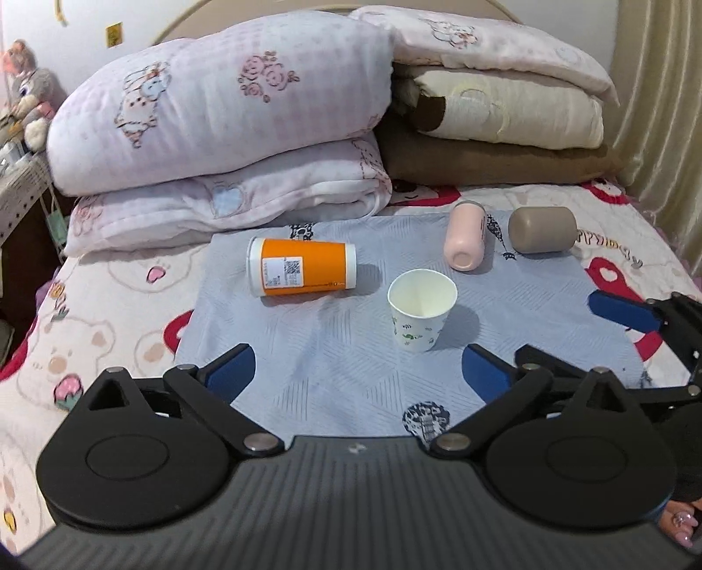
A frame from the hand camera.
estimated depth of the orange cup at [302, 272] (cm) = 39
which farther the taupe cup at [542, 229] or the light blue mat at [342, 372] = taupe cup
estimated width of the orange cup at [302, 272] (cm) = 7
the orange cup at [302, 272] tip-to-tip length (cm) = 13
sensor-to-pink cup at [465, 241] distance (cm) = 43
